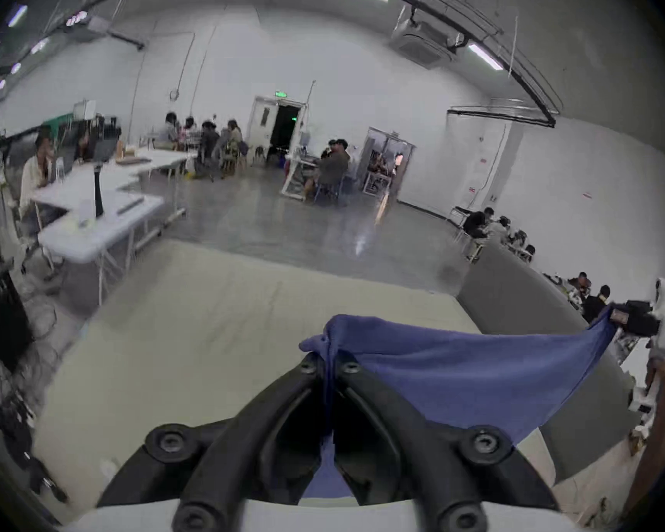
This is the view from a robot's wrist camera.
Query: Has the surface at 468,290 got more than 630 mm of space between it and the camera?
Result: Yes.
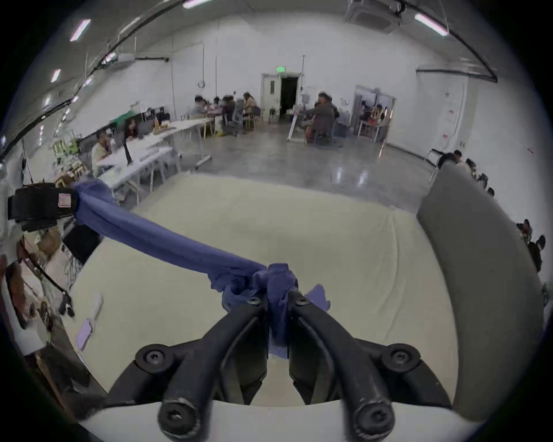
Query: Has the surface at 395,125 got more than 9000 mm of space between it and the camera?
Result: No.
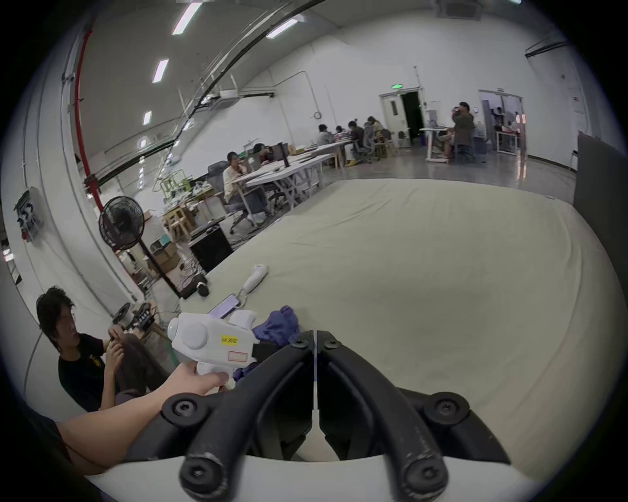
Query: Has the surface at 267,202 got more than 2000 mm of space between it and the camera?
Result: Yes.
